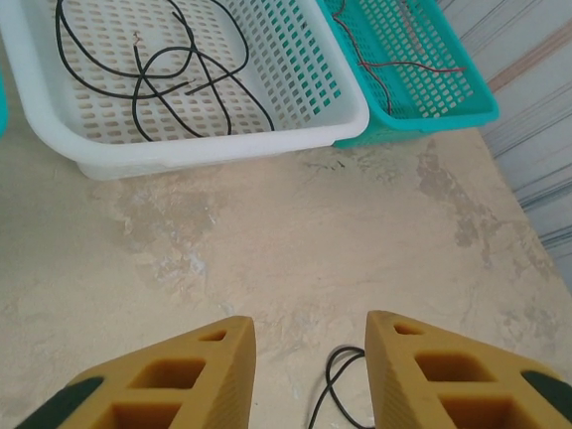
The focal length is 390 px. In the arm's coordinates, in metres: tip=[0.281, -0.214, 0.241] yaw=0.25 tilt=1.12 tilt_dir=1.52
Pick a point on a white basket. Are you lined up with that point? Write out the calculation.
White basket: pixel (315, 105)
Spot straight below the gripper: (127, 397)
Gap right in the picture ~ 0.101 m
Gap up in the picture ~ 0.259 m
Picture right, in the arm's axes = (cos(yaw), sin(yaw)) = (cos(0.25), sin(0.25)) = (0.969, 0.247)
Picture up, in the arm's axes = (-sin(yaw), cos(yaw)) = (-0.247, 0.969)
Move = gap right * picture right + gap up * picture up = 0.101 * (0.969, 0.247) + 0.259 * (-0.247, 0.969) = (0.034, 0.276) m
New position = tip + move = (0.281, -0.214) + (0.034, 0.276) = (0.315, 0.062) m
Length of the move = sqrt(0.034**2 + 0.276**2) = 0.278 m
Lined up (within 0.02 m)? 0.278 >= 0.02, so no
